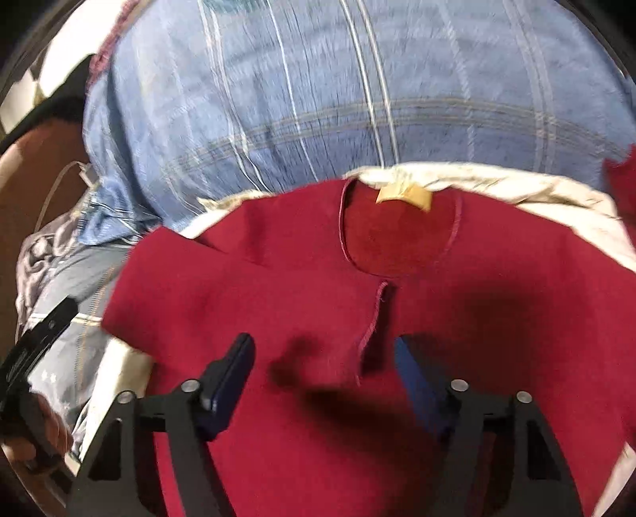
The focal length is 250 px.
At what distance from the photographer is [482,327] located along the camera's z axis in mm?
120

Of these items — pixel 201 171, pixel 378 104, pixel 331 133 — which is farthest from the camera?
pixel 201 171

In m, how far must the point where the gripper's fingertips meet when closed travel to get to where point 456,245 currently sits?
0.117

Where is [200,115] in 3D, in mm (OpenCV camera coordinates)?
(-155, -198, 237)

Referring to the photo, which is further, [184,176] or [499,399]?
[184,176]

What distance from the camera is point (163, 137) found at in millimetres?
276

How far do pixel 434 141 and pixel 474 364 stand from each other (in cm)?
17.6

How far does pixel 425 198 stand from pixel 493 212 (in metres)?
0.062

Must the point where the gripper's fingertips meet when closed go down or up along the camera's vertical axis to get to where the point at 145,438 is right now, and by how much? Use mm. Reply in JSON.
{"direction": "down", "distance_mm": 19}

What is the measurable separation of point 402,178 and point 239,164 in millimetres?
184

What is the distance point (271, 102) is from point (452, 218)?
0.677 feet

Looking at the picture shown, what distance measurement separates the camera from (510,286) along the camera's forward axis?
12.7 cm

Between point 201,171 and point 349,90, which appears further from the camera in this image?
point 201,171

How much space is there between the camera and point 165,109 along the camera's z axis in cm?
24.7

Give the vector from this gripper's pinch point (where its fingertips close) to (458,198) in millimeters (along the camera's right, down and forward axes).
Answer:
(115, -98, 49)

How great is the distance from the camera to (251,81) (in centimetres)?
19.5

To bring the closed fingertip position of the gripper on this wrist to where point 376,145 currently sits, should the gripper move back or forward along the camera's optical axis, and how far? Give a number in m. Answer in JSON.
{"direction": "forward", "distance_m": 0.067}

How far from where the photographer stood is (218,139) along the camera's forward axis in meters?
0.248

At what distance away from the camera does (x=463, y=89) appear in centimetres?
13.4

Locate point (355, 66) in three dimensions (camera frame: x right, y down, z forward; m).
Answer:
(0.029, -0.181, 0.159)

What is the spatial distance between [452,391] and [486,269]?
0.362ft

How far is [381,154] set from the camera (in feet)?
0.657

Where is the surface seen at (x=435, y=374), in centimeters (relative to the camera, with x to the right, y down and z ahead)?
(4.0, 3.7, 7.5)

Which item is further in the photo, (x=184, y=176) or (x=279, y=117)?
(x=184, y=176)

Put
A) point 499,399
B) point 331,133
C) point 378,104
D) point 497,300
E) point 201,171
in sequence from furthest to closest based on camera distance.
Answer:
1. point 201,171
2. point 331,133
3. point 378,104
4. point 497,300
5. point 499,399

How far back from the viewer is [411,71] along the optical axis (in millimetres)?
144

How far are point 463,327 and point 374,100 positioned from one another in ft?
0.628
